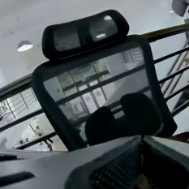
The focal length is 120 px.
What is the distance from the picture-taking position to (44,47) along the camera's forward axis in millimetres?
448

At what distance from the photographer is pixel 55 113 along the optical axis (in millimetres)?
492

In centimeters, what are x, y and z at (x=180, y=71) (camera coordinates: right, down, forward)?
(74.8, -19.9, 88.2)

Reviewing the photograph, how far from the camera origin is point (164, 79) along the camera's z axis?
890 mm

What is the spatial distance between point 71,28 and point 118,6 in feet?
13.542

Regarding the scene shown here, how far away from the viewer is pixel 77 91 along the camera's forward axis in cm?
50.2

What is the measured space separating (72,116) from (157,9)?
432.1 cm

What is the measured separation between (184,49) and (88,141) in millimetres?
1070

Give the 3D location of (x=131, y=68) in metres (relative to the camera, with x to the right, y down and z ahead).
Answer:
(0.152, -0.111, 0.501)

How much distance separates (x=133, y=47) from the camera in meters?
0.499

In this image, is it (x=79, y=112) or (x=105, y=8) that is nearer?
(x=79, y=112)

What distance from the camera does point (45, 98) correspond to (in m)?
0.491

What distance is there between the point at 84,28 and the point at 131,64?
265 millimetres

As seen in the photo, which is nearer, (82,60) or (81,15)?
(82,60)

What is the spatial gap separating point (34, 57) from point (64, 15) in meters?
1.712

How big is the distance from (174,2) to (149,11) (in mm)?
3754

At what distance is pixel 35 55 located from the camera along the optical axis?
12.418 feet

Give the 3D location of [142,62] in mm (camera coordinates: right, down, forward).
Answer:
(206, -144, 499)

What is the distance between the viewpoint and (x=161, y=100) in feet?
1.600

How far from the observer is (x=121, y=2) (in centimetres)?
339.8

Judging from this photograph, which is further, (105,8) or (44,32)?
(105,8)
